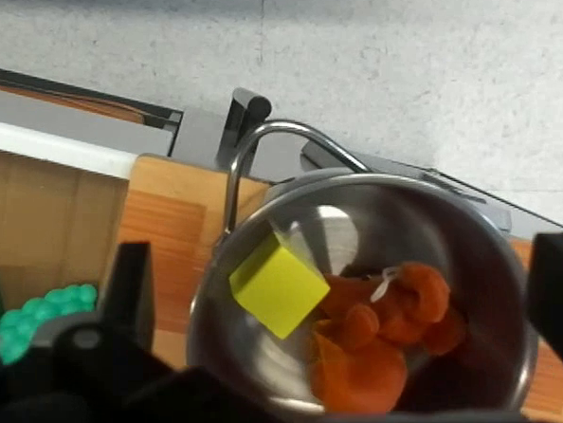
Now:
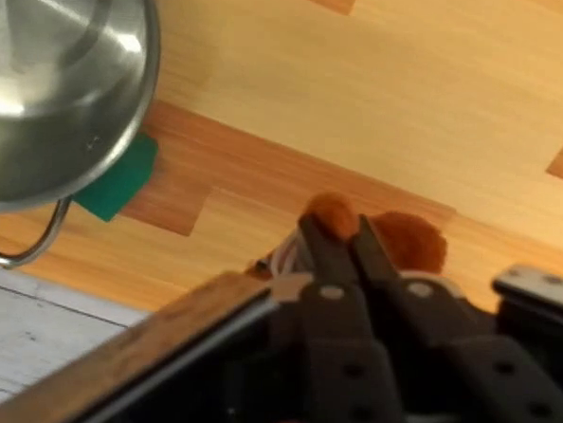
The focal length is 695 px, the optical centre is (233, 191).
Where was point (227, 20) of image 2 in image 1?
out of view
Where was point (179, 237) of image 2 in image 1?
out of view
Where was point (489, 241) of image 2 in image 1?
out of view
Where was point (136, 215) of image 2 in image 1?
out of view
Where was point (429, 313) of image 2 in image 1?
on the gripper
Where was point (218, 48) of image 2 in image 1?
out of view
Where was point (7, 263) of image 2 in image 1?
out of view
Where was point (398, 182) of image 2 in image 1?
out of view
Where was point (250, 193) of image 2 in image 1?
out of view
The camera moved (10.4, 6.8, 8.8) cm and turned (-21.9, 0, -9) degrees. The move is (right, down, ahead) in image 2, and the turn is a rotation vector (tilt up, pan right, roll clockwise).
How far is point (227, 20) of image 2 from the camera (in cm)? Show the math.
Match in image 1: out of view, so can't triangulate
Depth ≈ 26.8 cm
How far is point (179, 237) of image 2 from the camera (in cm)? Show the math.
Match in image 1: out of view, so can't triangulate
Depth ≈ 32.3 cm
